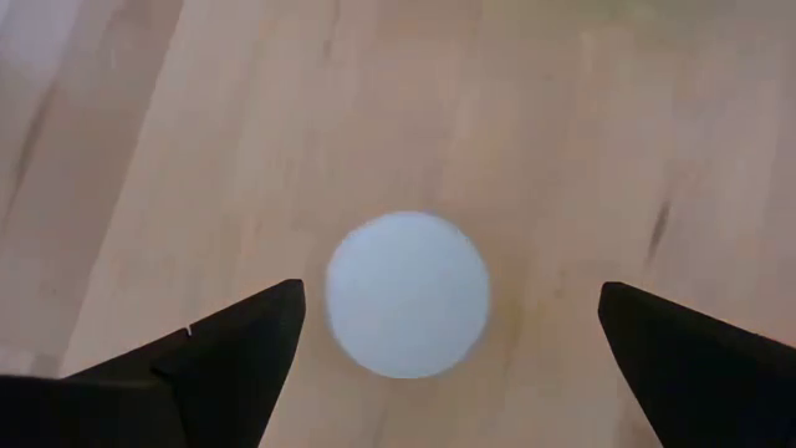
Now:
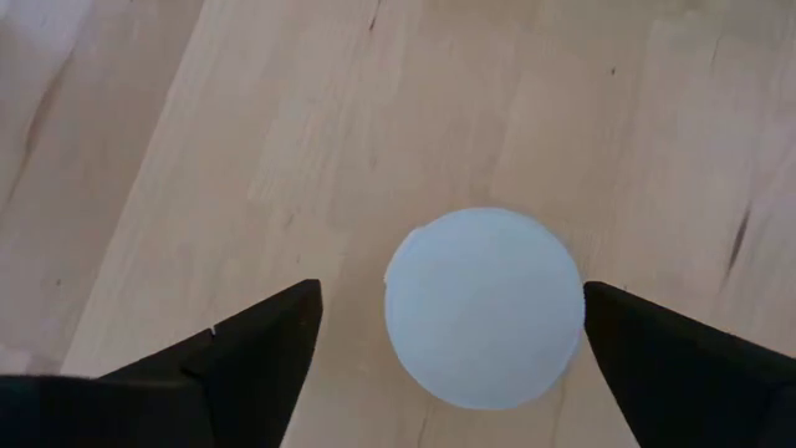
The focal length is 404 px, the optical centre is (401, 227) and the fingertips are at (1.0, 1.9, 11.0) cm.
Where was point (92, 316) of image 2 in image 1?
[86, 319]
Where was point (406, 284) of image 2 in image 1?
[340, 280]
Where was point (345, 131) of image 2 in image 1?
[306, 142]
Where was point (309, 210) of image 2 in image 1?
[275, 217]
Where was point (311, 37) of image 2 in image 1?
[276, 54]
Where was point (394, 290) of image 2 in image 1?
[334, 287]
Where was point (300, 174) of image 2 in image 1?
[267, 184]
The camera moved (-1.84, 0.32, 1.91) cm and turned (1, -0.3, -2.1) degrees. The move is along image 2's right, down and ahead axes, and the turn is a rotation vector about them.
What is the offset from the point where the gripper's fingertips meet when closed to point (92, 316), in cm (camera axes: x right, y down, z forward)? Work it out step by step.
Match in image 1: (86, 319)
Lens distortion: small
With the camera's turn undone = (86, 319) rotated by (-1, 0.3, 2.1) degrees = (85, 314)
Disparity in x = 85 - 92 = -7 px, too small to triangulate
Estimated depth ≈ 15.6 cm
Right of the camera ≈ -12.1 cm
Down from the camera ≈ 3.5 cm
Offset = (right, down, depth) - fingertips = (-12.1, 3.5, 15.6) - (1.0, 1.9, 11.0) = (-13.1, 1.6, 4.6) cm
Is that point where the fingertips would close? no
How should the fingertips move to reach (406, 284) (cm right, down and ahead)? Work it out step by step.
Match in image 1: (340, 280)
Lens distortion: small
With the camera's turn undone = (340, 280) rotated by (-1, 0.3, 2.1) degrees = (340, 285)
Disparity in x = 340 - 406 = -66 px
Pixels from centre = 340 - 401 = -61 px
Depth = (focal length * move right - pixels from centre * move ahead) / disparity = (404 * (-1.84) - (-61) * 1.91) / (-66) = (-743.36 - (-116.51)) / (-66) = -626.85 / (-66) = 9.5 cm
Right of the camera = (x - centre x) * depth / focal length = (406 - 401) * 9.5 / 404 = 0.1 cm
Down from the camera = (y - centre y) * depth / focal length = (284 - 227) * 9.5 / 404 = 1.3 cm
Offset = (right, down, depth) - fingertips = (0.1, 1.3, 9.5) - (1.0, 1.9, 11.0) = (-0.9, -0.6, -1.5) cm
Is that point where the fingertips would close? maybe
